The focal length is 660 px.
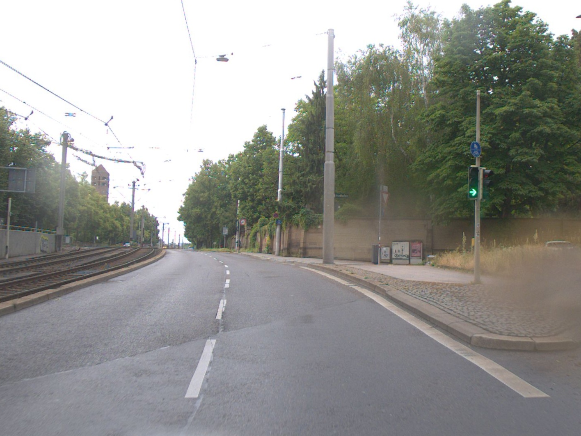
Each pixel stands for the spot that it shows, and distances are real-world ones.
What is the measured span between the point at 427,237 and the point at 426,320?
34390 millimetres

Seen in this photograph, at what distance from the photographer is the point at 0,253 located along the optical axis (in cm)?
3356

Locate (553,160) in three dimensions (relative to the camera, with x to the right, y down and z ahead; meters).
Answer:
(15.22, -3.17, 37.46)

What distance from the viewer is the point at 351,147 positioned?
48.3 metres

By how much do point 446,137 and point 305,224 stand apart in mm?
11662

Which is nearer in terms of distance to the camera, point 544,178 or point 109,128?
point 109,128

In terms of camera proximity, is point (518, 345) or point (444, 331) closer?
point (518, 345)

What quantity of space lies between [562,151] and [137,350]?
3510 centimetres

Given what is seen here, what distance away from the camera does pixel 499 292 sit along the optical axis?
1251 cm

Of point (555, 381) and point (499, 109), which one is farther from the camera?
point (499, 109)

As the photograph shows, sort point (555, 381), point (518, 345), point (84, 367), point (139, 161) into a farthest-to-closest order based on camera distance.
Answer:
1. point (139, 161)
2. point (518, 345)
3. point (84, 367)
4. point (555, 381)

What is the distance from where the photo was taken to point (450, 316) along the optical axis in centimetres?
973

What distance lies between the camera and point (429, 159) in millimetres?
40231

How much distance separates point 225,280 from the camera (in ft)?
59.7

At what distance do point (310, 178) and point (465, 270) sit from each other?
81.0 ft

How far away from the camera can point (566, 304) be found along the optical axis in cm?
1065

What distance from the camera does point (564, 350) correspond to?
7.62 metres

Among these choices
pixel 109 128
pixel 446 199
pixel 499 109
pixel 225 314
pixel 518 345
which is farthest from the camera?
pixel 446 199

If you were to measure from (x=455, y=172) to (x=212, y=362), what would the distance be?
107 feet

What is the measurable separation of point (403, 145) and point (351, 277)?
2924 centimetres

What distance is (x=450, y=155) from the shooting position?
3876cm

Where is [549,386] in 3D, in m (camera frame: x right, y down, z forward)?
(2.50, 1.55, 6.24)

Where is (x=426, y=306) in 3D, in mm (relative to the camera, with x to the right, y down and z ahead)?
(2305, 1426, 11135)
